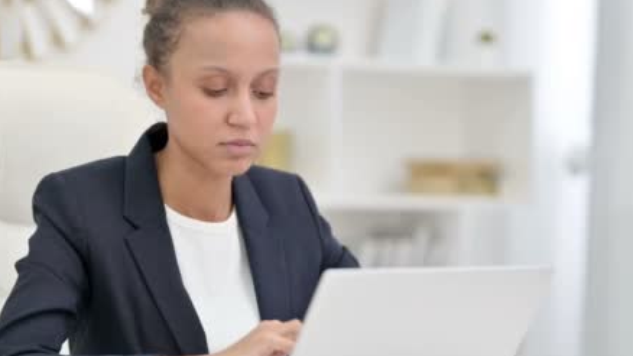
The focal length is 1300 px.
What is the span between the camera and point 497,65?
13.6 ft

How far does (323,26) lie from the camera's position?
3.88m

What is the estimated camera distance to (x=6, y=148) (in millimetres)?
1858

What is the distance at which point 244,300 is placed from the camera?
169cm

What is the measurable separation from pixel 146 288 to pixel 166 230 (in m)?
0.08

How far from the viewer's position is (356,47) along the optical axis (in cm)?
410

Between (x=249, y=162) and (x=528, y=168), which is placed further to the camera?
(x=528, y=168)

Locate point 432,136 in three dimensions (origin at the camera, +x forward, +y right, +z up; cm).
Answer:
(426, 38, 13)

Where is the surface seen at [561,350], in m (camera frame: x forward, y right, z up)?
(4.30, 0.81, -0.57)

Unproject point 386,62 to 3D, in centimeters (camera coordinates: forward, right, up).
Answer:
(390, 21, 34)

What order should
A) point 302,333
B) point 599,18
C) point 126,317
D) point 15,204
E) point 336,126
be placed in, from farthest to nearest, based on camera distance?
point 336,126
point 599,18
point 15,204
point 126,317
point 302,333

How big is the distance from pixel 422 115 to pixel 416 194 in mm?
316

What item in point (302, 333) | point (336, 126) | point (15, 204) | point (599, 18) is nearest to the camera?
point (302, 333)

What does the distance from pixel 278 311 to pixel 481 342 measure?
0.48m

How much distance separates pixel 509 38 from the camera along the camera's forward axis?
420 centimetres

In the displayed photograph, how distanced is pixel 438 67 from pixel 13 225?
2266 millimetres

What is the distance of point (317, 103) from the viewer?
3.81 metres

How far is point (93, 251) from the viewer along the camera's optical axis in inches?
62.5

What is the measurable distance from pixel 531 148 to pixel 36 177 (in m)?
2.43

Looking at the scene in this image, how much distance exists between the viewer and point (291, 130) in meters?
3.91

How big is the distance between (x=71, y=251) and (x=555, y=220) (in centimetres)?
290

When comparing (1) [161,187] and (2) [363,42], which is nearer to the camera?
(1) [161,187]

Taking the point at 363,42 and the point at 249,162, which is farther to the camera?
the point at 363,42
